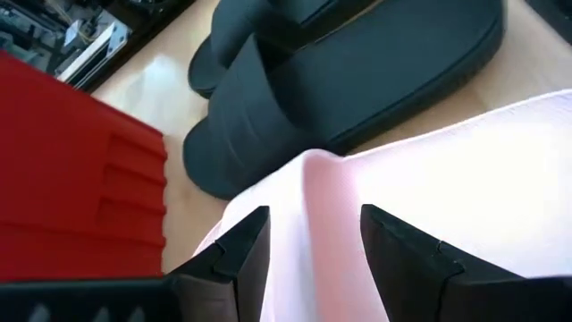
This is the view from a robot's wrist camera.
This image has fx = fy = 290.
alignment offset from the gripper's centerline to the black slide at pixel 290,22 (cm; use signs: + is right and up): [-0.9, +8.1]
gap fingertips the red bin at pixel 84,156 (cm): 21.1
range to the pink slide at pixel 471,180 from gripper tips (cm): 8.9
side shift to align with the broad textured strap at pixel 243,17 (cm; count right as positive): -4.4
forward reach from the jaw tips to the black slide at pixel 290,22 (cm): 14.1
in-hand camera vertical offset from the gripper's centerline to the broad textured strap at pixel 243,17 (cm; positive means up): +8.5
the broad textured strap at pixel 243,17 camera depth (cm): 21.3
